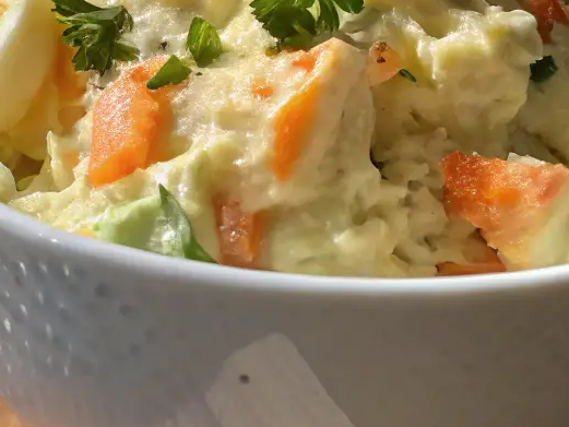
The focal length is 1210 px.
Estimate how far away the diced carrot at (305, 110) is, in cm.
22.3
